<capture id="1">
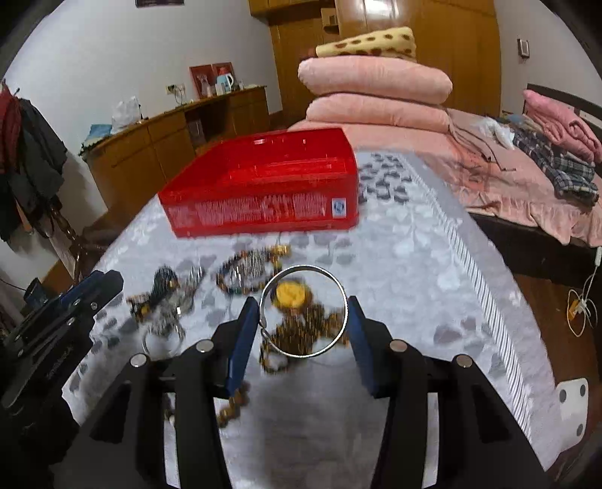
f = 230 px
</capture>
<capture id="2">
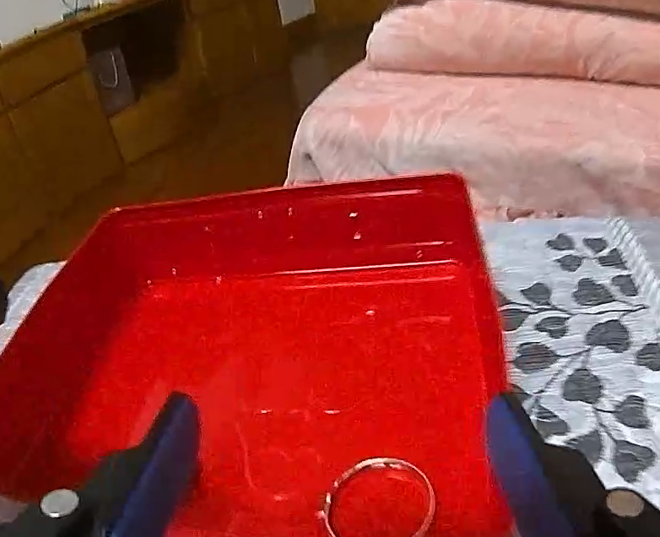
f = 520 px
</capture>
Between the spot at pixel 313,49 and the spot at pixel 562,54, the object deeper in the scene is the spot at pixel 313,49.
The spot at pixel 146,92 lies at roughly 1.935 m from the camera.
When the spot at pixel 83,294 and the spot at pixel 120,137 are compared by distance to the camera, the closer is the spot at pixel 83,294.
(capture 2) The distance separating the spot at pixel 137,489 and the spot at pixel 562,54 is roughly 0.832 m.
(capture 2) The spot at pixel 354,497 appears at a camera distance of 0.218 m.
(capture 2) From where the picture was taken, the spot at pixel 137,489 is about 0.080 m away.
